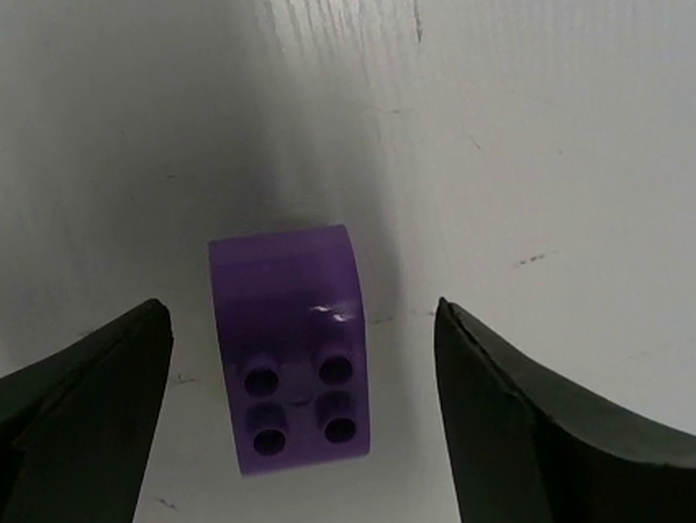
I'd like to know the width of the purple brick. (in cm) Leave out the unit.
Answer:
3
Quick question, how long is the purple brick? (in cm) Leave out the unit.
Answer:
5
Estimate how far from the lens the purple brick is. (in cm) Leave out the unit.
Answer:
14
